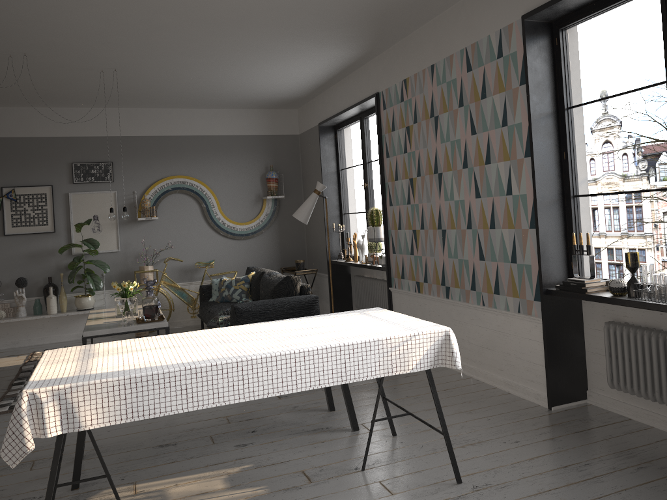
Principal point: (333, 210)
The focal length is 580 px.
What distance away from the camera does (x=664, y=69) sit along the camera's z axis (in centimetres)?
3710

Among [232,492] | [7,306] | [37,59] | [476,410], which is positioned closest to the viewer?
[232,492]

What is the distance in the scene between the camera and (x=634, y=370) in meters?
3.41

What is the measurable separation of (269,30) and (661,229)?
1567 inches

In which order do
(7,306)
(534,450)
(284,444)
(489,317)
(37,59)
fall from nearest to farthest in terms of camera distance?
(534,450)
(284,444)
(489,317)
(37,59)
(7,306)

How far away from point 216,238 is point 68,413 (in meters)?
5.94

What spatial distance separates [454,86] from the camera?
15.4ft

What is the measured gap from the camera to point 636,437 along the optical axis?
3267 millimetres

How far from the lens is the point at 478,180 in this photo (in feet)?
14.6

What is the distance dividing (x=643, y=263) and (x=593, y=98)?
12523 millimetres

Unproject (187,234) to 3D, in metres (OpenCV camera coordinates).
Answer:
(-2.01, 0.33, 7.95)

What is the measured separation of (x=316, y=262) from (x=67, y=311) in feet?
10.8

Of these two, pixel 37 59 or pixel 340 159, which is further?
pixel 340 159

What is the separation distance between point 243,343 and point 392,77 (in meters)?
3.67

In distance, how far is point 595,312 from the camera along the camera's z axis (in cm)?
381

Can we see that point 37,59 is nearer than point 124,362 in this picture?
No

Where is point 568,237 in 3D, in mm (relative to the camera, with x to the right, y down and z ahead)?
(1583, 184, 3873)

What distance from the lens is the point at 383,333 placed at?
279 centimetres

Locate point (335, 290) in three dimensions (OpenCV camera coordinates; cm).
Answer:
(2, 105, 765)

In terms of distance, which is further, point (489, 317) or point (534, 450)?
point (489, 317)

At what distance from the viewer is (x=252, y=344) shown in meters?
2.72

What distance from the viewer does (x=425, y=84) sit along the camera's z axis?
5.11 meters

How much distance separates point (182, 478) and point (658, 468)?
2464 mm
